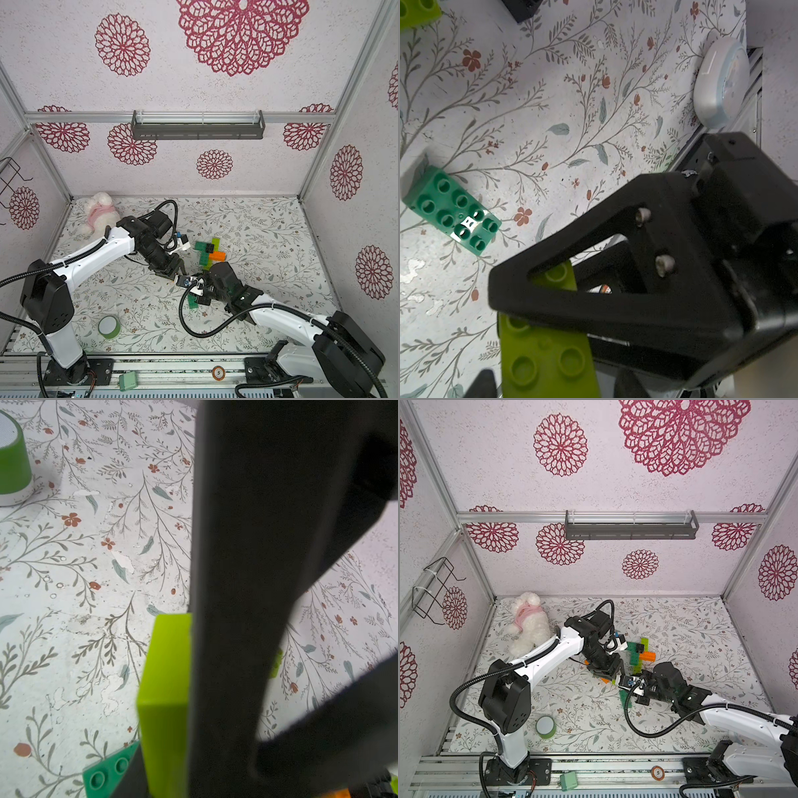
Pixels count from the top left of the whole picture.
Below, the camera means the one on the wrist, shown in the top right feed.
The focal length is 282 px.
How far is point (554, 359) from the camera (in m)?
0.092
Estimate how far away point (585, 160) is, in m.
0.293
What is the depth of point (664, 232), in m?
0.102
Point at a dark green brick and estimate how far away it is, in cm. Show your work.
Pixel: (451, 211)
Opposite edges: (436, 228), (464, 190)
Size in pixels = √((464 - 436)² + (228 - 190)²) = 47 px
True size ≈ 3.2 cm
Depth = focal length · true size / size in pixels = 282 · 3.2 / 47 = 19.2 cm
